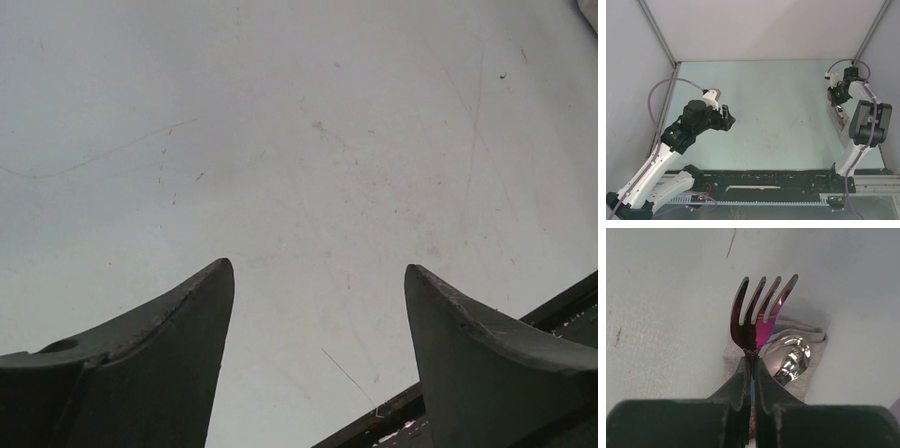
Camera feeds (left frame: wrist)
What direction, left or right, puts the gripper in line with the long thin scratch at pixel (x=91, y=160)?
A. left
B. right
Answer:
A
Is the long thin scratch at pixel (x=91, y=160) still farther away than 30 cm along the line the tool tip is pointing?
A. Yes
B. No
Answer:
B
